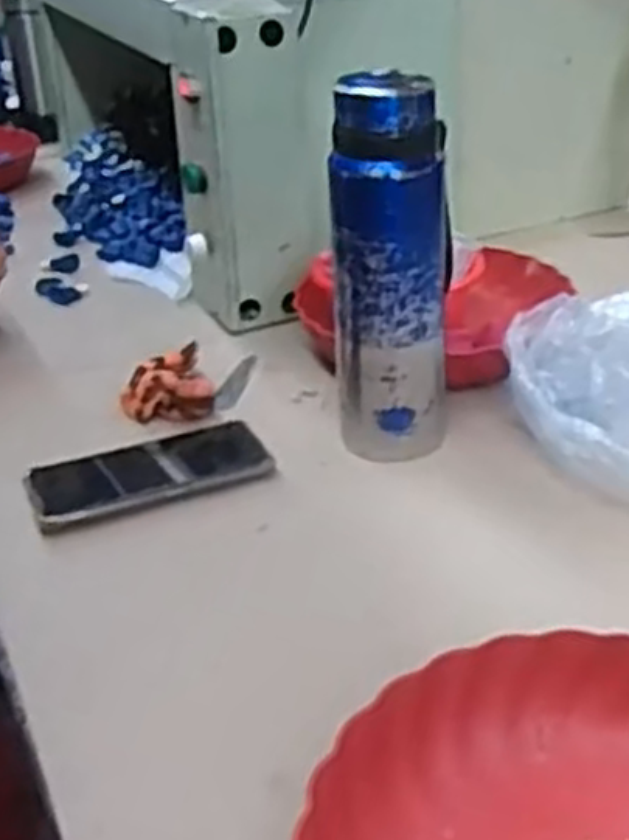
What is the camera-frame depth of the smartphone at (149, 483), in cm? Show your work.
Edges: (30, 504), (263, 444)
Real size across the line of sight ≈ 17.3 cm
Size in pixels = √((263 − 30)² + (504 − 444)²) = 241 px
Focal length ≈ 1080 px
Depth = focal length × real size ÷ size in pixels = 1080 × 17.3 ÷ 241 = 77.5 cm
